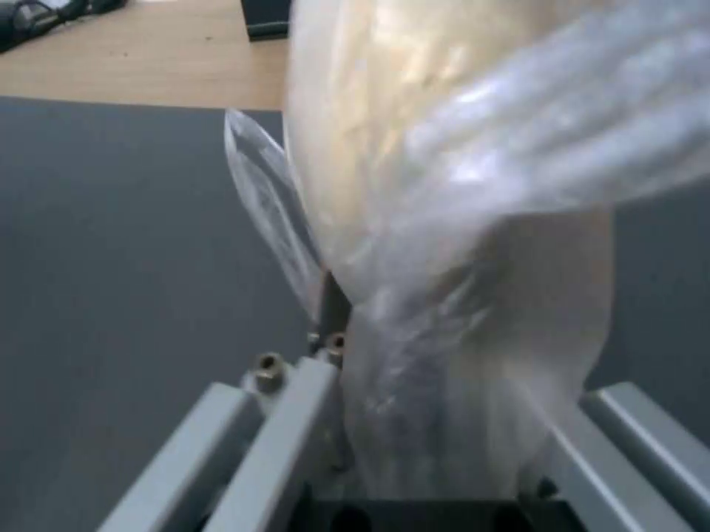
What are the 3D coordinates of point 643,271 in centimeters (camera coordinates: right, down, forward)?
(9.9, 0.0, 12.5)

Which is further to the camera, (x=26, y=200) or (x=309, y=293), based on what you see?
(x=26, y=200)

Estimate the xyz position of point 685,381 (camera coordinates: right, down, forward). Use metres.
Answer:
(0.092, 0.024, 0.102)

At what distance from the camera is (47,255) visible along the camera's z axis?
160 mm

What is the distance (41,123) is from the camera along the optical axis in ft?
0.78

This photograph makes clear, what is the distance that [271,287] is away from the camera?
0.14m

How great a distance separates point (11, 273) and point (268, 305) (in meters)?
0.12

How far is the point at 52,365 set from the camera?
0.13m

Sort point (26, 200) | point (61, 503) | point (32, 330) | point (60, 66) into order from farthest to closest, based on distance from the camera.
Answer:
point (60, 66) > point (26, 200) > point (32, 330) > point (61, 503)

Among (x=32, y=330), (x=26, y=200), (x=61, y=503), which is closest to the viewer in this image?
(x=61, y=503)

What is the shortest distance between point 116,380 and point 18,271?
3.12 inches

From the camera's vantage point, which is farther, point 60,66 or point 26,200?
point 60,66

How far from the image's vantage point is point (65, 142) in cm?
22.0

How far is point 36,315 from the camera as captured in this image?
140 mm

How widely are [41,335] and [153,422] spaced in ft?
0.21

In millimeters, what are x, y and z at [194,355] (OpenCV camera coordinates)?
(-56, 22, 124)

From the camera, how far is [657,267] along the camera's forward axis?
0.12m

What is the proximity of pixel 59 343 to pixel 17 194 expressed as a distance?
0.11 meters

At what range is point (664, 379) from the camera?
104 mm

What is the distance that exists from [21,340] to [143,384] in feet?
0.19

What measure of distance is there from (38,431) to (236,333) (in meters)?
0.06

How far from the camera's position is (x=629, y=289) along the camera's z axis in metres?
0.12
